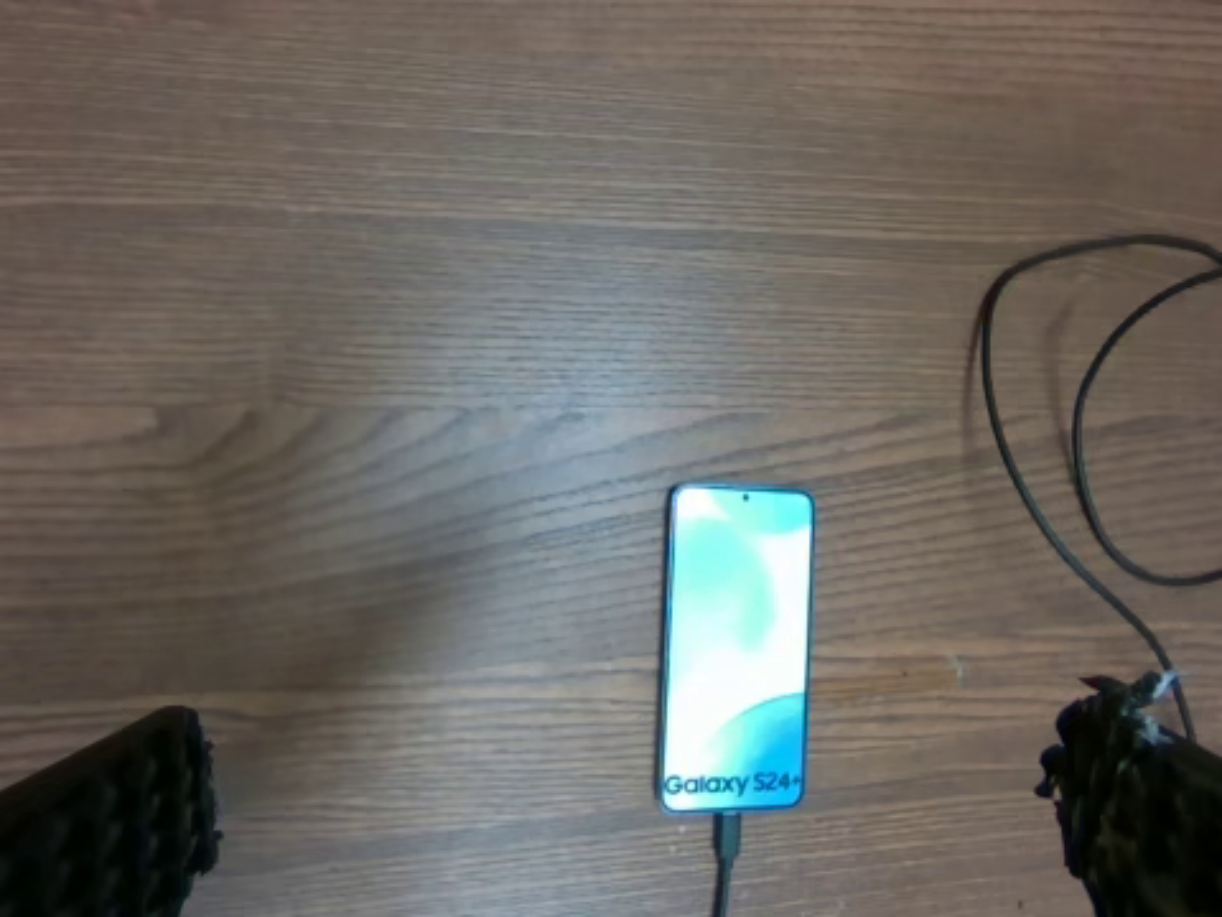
**Question:** how long is the phone actually, not in the image
**Answer:** 15.7 cm

